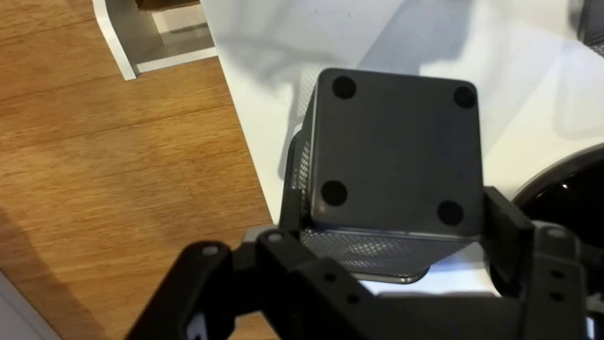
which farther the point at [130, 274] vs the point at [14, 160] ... The point at [130, 274].
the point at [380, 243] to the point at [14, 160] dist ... 1.41 m.
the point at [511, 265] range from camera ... 0.13 m.
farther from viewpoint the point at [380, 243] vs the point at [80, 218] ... The point at [80, 218].
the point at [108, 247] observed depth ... 1.42 m.
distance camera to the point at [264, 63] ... 0.27 m.
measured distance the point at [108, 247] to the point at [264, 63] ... 1.37 m.
